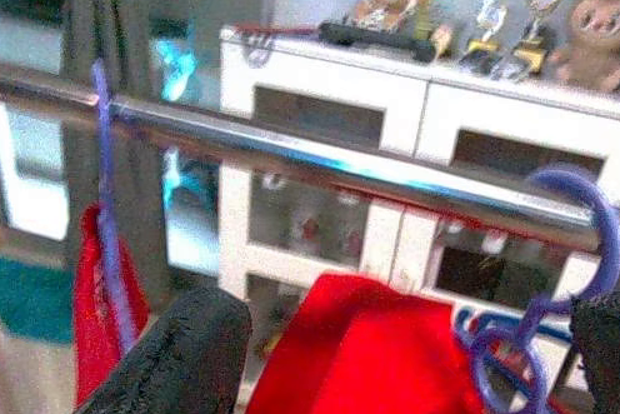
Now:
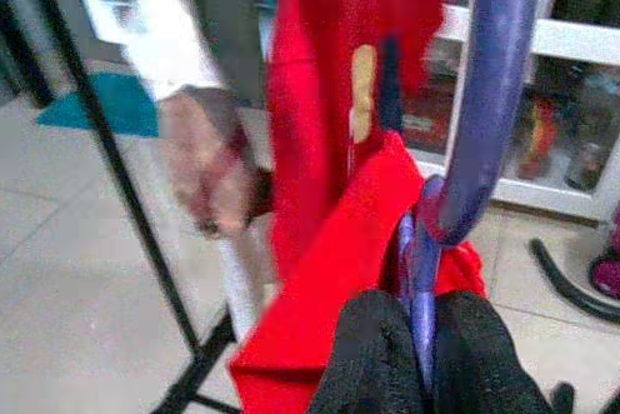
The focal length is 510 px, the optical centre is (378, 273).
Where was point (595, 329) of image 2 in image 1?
out of view
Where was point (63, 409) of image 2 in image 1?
out of view
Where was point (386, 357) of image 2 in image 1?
on the gripper
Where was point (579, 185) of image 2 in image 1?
out of view
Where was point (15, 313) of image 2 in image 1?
out of view
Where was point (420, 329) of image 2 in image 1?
moved
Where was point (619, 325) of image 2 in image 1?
out of view
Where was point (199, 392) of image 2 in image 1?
out of view
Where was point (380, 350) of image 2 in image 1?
on the gripper
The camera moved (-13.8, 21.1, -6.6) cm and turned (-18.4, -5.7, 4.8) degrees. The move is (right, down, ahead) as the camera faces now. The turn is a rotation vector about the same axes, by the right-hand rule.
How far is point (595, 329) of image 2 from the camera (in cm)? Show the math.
Same point in image 1: out of view, so can't triangulate
Estimated depth ≈ 110.4 cm
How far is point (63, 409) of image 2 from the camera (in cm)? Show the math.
Same point in image 1: out of view, so can't triangulate
Estimated depth ≈ 91.2 cm
